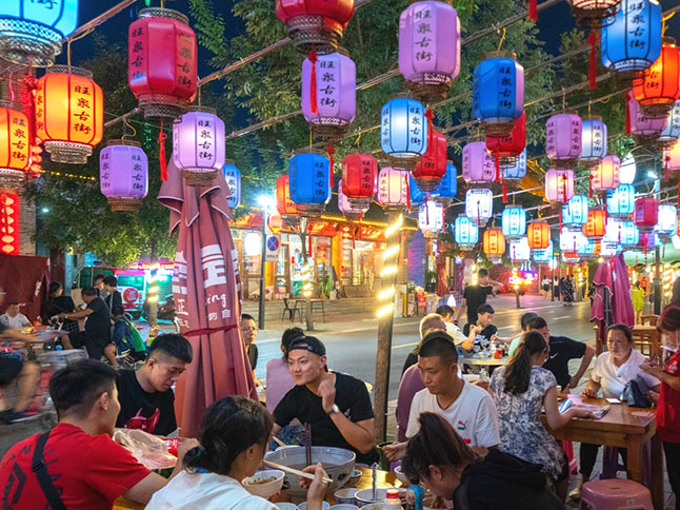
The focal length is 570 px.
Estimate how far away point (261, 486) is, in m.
3.039
